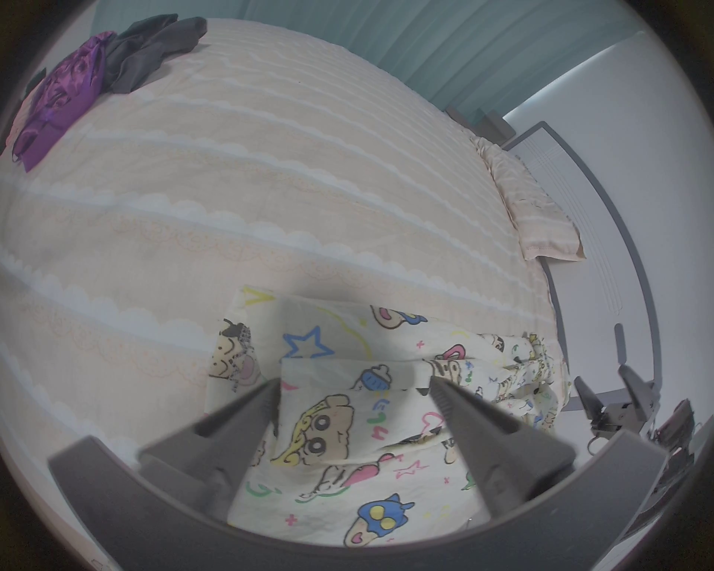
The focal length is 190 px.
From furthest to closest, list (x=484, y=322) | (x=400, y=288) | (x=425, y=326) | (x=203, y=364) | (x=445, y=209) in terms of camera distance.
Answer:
(x=445, y=209)
(x=484, y=322)
(x=400, y=288)
(x=425, y=326)
(x=203, y=364)

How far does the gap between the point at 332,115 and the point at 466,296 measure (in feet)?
1.024

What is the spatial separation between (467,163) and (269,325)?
68.8cm

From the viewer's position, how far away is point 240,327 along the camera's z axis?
0.100m

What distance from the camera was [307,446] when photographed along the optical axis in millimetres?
78

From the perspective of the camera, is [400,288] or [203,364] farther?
[400,288]

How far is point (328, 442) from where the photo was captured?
0.083 m

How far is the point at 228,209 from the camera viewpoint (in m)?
0.116

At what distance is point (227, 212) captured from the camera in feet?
0.380

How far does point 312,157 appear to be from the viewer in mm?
171

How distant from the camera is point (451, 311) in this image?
0.200 m

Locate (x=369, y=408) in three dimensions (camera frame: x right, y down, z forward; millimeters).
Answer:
(7, 69, 97)

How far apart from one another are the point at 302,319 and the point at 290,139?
188mm

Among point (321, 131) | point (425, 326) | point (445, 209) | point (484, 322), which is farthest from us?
point (445, 209)

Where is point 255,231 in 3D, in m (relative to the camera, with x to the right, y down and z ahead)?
(-0.070, -0.038, 0.122)

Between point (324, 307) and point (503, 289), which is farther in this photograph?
point (503, 289)

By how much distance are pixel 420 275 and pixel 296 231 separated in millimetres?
125

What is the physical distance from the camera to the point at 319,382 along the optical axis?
89 mm

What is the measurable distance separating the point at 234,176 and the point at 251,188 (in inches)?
0.75

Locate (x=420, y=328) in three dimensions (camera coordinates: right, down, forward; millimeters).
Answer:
(51, 34, 147)

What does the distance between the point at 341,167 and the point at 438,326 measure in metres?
0.187

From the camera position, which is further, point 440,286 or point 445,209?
point 445,209

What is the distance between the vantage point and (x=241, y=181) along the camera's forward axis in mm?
127
